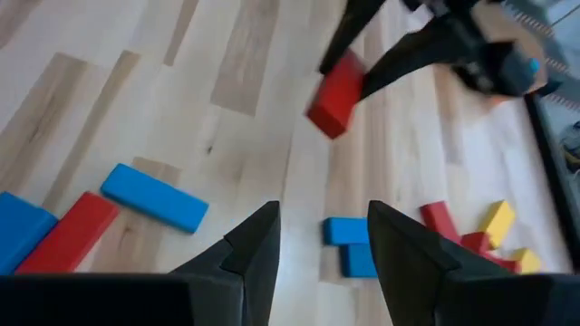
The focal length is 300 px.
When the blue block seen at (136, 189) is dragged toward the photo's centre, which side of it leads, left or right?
right
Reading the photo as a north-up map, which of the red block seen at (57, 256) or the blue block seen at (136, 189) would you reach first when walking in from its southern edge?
the red block
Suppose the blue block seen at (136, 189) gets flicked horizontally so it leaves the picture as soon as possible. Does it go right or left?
left
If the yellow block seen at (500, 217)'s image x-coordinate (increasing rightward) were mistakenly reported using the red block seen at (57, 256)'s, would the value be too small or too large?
too small
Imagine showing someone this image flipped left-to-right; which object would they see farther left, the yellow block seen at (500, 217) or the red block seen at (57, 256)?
the yellow block
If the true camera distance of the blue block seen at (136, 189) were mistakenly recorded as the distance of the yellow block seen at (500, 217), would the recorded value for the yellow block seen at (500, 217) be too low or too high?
too low
